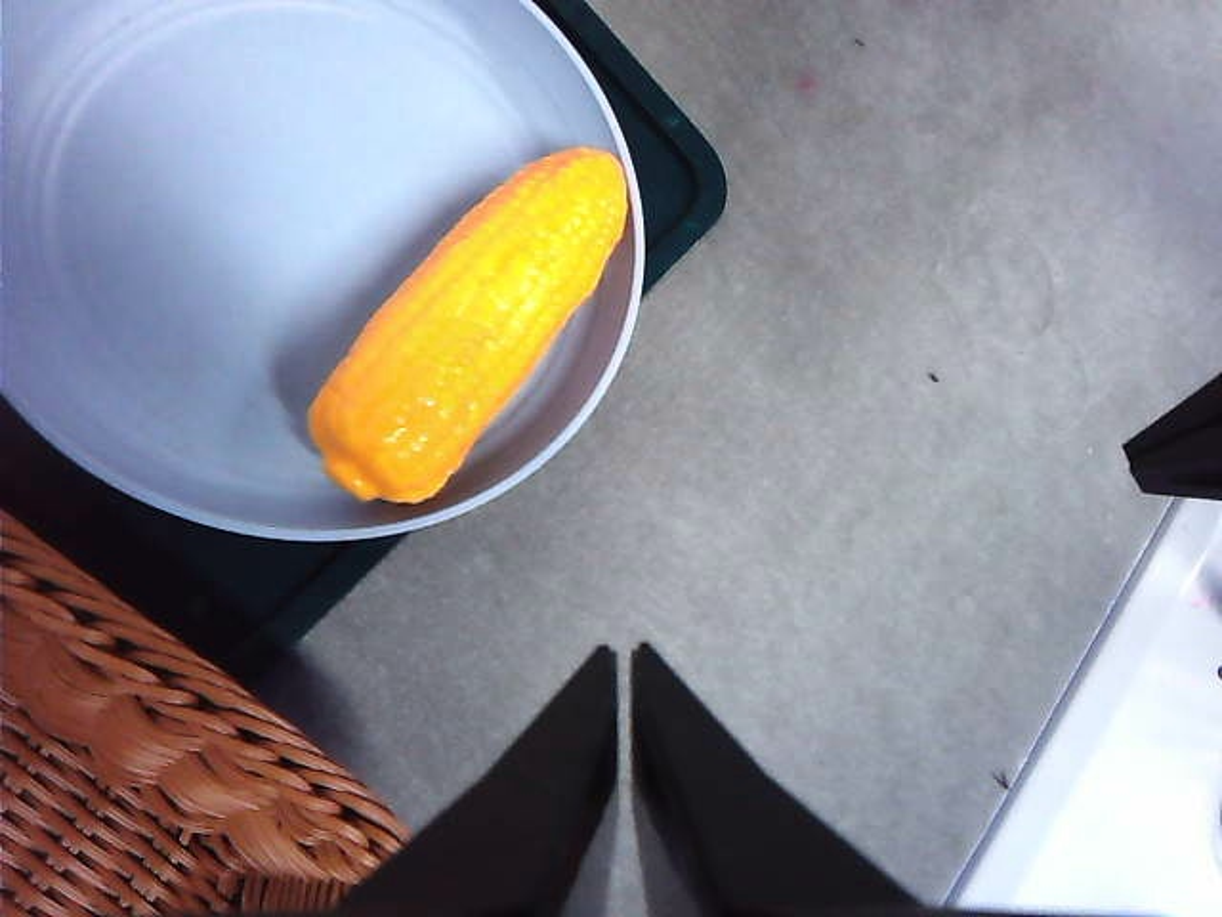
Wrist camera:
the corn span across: 0.05 metres.
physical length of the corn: 0.14 metres.
